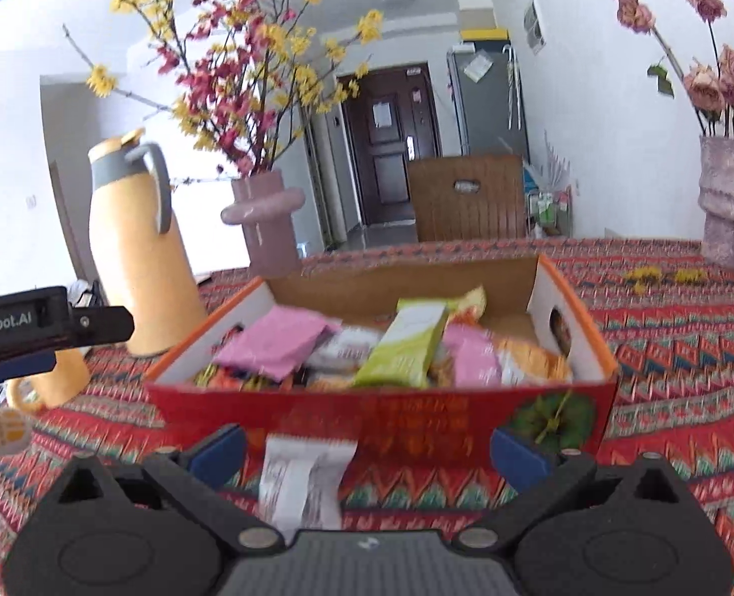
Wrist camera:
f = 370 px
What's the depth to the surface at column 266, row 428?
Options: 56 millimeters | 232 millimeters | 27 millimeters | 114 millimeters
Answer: 232 millimeters
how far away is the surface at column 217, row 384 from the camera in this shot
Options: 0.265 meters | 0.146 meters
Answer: 0.265 meters
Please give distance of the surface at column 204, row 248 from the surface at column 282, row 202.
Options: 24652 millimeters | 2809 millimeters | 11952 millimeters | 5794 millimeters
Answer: 2809 millimeters
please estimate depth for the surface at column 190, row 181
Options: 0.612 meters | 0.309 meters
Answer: 0.612 meters
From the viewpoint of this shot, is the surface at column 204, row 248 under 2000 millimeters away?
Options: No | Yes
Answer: No
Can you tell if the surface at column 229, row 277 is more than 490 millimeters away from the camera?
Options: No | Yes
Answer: Yes
